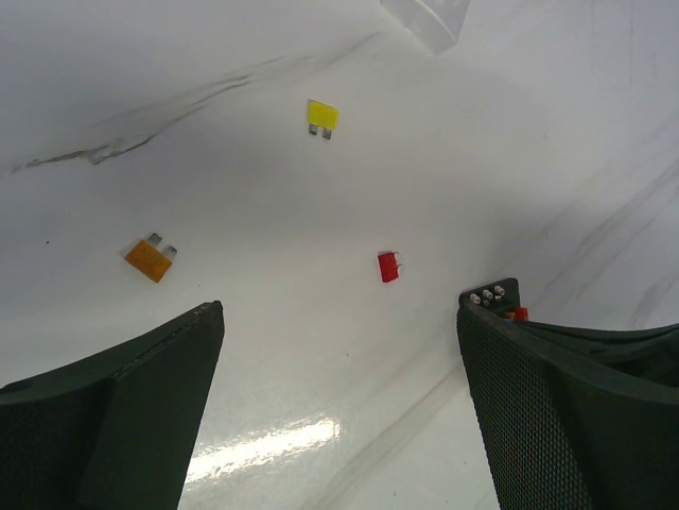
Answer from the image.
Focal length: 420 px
> Less than 0.1 meters from the camera: is that where the spot at x=81, y=332 is? Answer in JSON.
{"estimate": false}
> What distance separates the spot at x=203, y=495 from the spot at x=333, y=74? I need it in m. Answer in JSON.
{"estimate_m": 0.252}
> The spot at x=238, y=98 is how far from the camera? I need it in m. Answer in JSON.
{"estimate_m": 0.226}
> Which object lies further away from the lens, the spot at x=511, y=344 or the spot at x=203, y=495? Answer in JSON.
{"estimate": "spot at x=203, y=495"}
